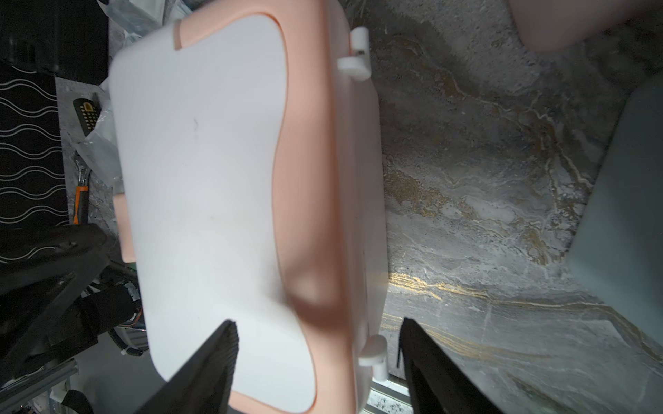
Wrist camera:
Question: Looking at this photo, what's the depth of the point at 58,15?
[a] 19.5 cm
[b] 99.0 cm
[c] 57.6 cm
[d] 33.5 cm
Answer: [d]

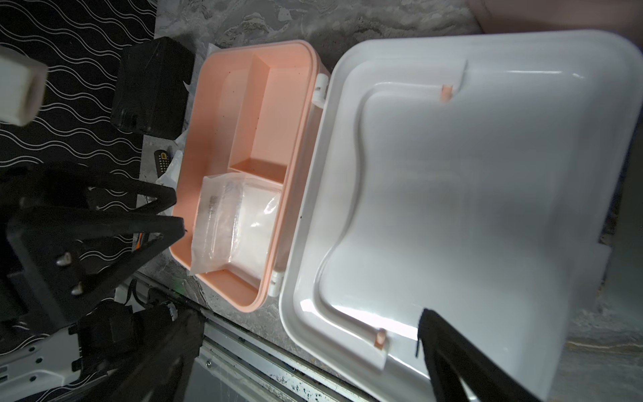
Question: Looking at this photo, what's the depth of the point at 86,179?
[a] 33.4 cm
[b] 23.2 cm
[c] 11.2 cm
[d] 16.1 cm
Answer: [d]

